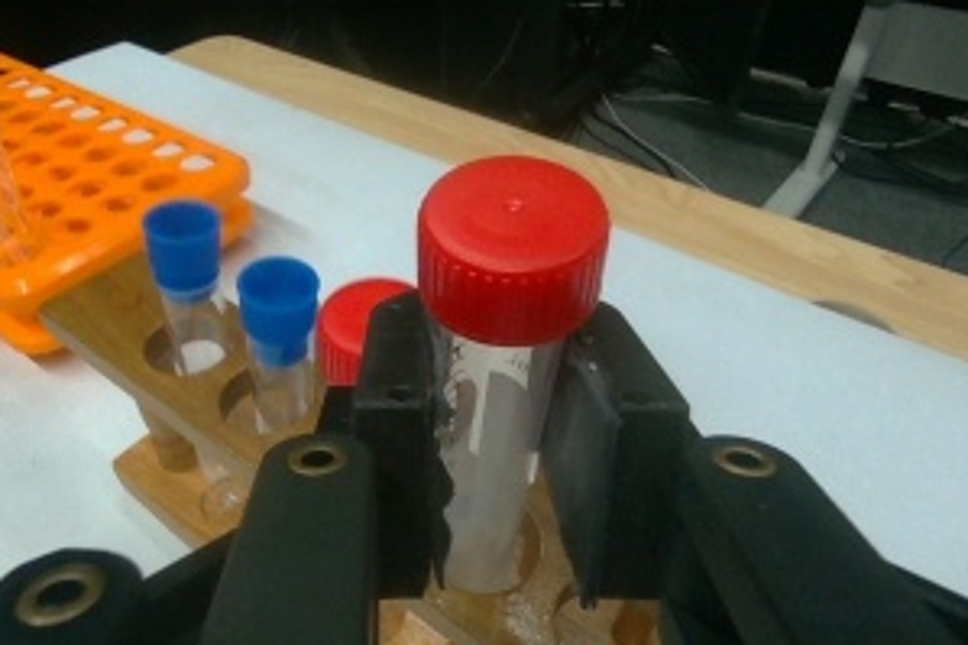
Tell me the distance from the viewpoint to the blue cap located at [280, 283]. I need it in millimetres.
140 mm or so.

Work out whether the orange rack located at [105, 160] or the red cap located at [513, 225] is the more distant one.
I think the orange rack.

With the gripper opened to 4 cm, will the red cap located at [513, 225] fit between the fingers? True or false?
true

